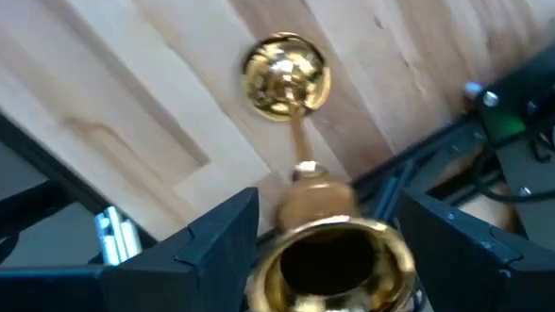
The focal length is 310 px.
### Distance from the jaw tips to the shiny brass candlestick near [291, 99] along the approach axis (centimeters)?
Roughly 13.3 cm

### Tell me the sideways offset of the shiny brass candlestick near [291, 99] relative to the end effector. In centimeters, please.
Left: 2.1 cm

